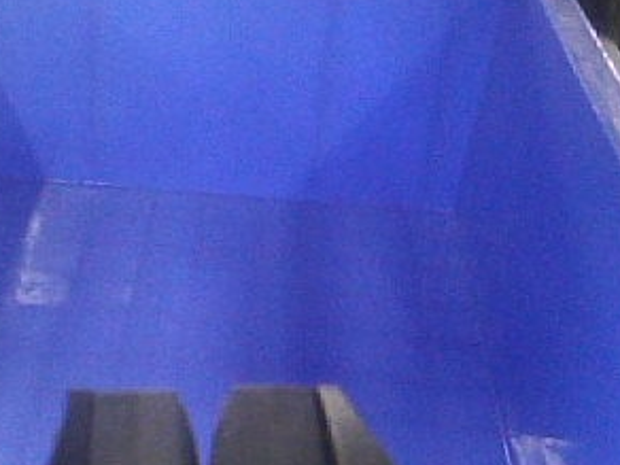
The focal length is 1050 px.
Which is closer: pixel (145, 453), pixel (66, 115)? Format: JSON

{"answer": "pixel (145, 453)"}

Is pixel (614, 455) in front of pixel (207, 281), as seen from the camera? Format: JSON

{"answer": true}

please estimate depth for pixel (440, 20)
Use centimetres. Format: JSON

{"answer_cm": 59.6}

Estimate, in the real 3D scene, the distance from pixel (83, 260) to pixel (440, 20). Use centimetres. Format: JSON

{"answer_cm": 24.2}

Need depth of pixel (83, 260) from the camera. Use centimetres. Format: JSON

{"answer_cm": 58.3}

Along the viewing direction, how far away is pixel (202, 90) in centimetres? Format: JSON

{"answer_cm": 61.3}

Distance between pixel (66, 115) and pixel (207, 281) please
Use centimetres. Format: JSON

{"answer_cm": 13.6}

